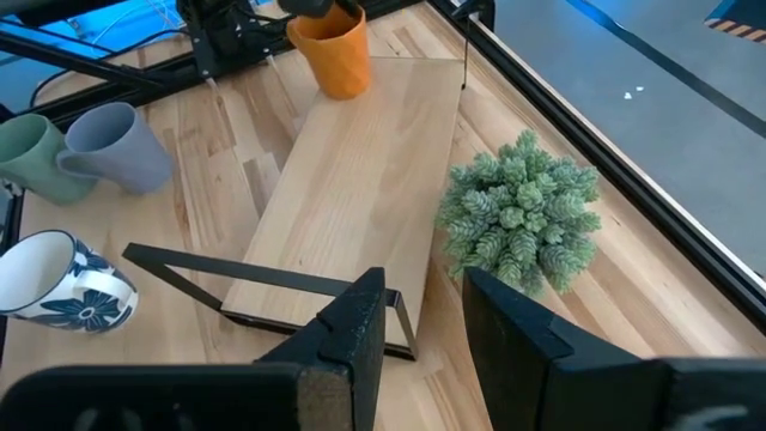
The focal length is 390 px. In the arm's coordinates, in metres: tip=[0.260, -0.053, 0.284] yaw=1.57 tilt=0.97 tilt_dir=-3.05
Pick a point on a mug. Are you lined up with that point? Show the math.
Mug: at (65, 291)
Spot straight below the gripper: (446, 420)
Error right in the picture ≈ -0.339 m
Error up in the picture ≈ 0.097 m
Picture right, in the arm's axes = (cos(yaw), sin(yaw)) = (cos(1.57), sin(1.57)) = (0.001, 1.000)
Picture up, in the arm's axes = (-sin(yaw), cos(yaw)) = (-1.000, 0.001)
Move = error right · picture right + error up · picture up = -0.339 · (0.001, 1.000) + 0.097 · (-1.000, 0.001) = (-0.097, -0.339) m
Target = tip + move = (0.260, -0.053) + (-0.097, -0.339) = (0.163, -0.392) m
Length of the move = √((-0.097)² + (-0.339)²) = 0.353 m
Lined up (within 0.02 m)? 0.353 ≥ 0.02, so no
